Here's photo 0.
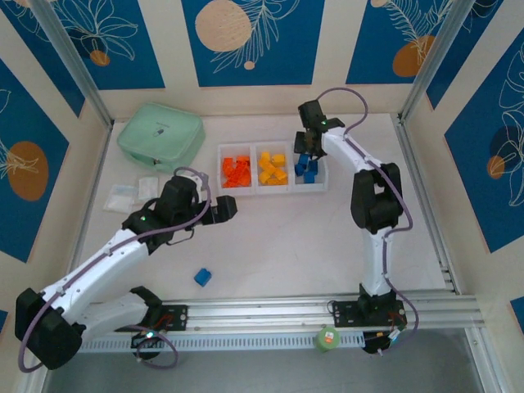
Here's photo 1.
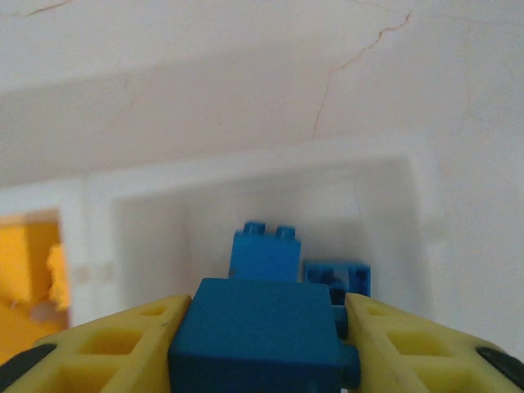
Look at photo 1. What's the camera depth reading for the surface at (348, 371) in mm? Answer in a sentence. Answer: I'd say 75 mm.
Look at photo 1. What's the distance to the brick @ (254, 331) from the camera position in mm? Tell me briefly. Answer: Looks like 78 mm.
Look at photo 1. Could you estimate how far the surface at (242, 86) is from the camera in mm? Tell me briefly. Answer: 189 mm from the camera.
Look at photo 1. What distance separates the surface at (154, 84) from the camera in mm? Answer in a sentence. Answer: It's about 194 mm away.
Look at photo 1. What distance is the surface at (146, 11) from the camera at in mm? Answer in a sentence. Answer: I'd estimate 197 mm.
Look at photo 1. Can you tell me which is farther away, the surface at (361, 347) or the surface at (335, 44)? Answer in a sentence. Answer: It's the surface at (335, 44).
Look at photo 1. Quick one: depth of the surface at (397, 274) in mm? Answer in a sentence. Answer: I'd estimate 176 mm.
